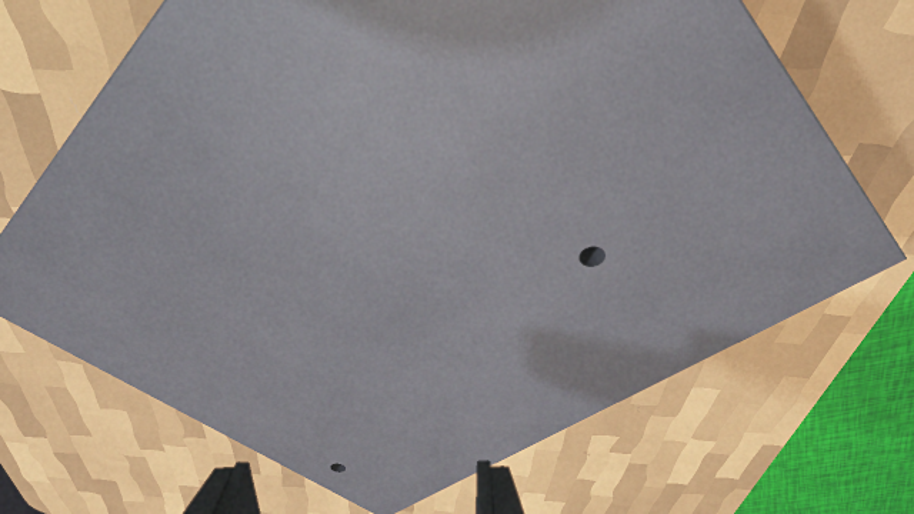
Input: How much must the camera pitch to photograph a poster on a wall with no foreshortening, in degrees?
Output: Roughly 51 deg
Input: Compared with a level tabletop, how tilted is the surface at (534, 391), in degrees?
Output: Roughly 0 deg
